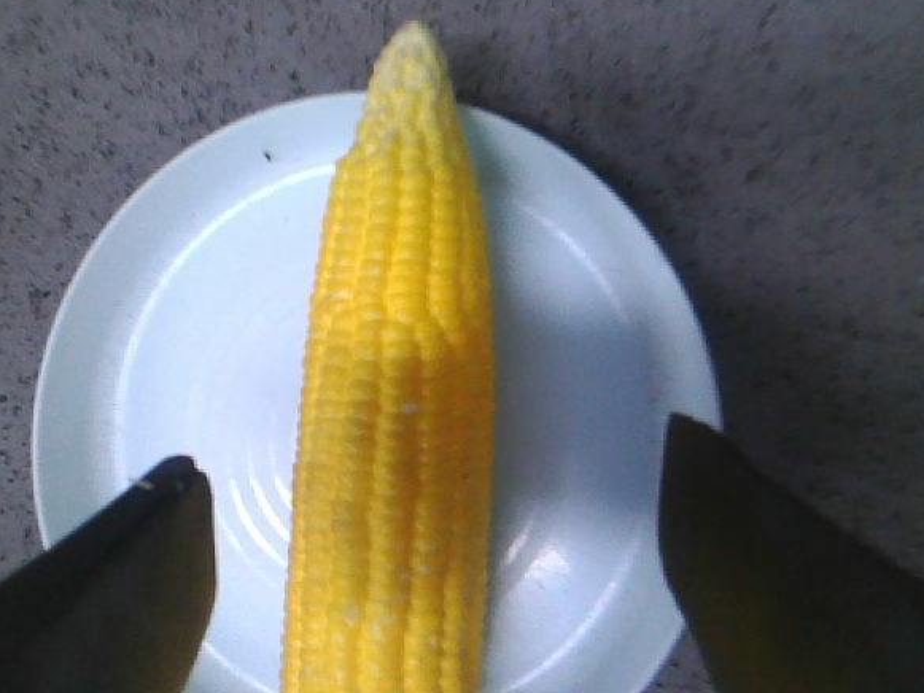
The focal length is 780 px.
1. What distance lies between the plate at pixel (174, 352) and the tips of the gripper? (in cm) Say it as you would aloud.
Fourteen centimetres.
